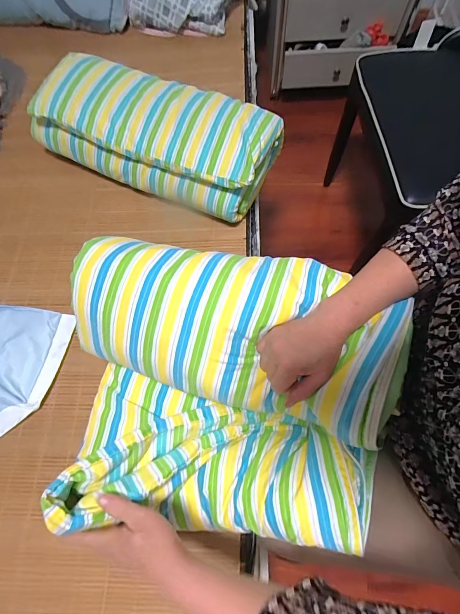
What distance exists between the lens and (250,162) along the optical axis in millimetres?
604

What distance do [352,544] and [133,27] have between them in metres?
1.310

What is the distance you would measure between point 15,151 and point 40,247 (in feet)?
1.026

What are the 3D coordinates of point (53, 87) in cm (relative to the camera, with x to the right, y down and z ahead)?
(-36.4, -45.2, 68.0)

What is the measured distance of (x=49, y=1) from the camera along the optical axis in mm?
920

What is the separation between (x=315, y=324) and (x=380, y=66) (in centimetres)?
79.7

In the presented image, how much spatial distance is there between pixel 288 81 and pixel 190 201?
91.5 cm

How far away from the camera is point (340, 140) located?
41.63 inches

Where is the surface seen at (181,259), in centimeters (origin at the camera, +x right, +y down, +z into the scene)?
(-6.9, -6.7, 46.3)

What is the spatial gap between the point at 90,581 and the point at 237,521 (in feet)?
0.858

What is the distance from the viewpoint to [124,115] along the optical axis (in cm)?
68.0

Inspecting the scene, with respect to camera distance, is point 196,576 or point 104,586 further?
point 104,586

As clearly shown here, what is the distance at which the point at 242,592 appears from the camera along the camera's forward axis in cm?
31.3

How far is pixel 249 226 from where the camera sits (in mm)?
731

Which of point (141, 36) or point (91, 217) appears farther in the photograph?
point (141, 36)

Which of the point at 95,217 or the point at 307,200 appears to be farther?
the point at 307,200

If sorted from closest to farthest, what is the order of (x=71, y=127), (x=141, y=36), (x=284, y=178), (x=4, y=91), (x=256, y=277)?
(x=256, y=277) → (x=71, y=127) → (x=4, y=91) → (x=141, y=36) → (x=284, y=178)

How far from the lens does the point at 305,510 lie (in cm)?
40.2

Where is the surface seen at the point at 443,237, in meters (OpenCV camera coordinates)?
(0.244, -0.079, 0.367)

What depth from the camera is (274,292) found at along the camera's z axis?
44.0 centimetres

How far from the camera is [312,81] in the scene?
4.106ft

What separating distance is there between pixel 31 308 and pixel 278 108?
1344mm

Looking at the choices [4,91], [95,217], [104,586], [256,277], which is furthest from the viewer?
[4,91]
